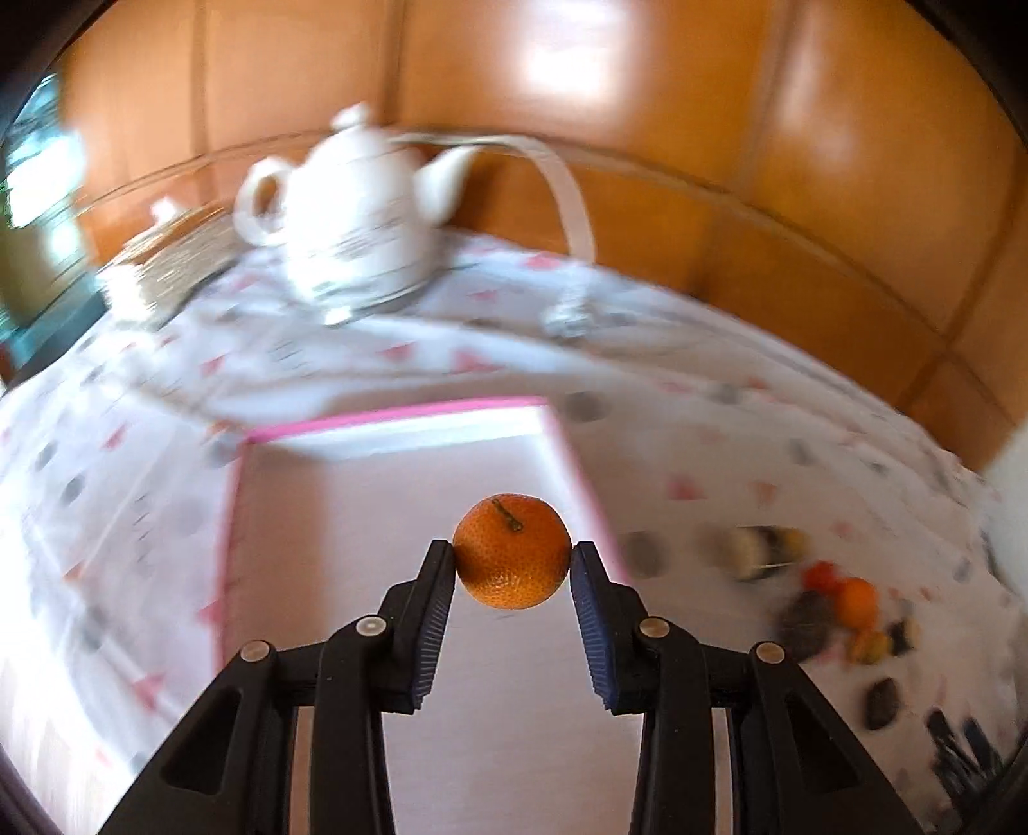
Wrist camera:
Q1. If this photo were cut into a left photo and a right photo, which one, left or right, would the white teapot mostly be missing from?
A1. right

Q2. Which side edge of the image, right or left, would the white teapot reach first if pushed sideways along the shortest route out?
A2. left

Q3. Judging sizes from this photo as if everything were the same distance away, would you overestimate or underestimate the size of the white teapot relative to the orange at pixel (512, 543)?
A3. underestimate

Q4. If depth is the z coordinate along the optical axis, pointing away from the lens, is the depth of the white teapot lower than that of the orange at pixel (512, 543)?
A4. no

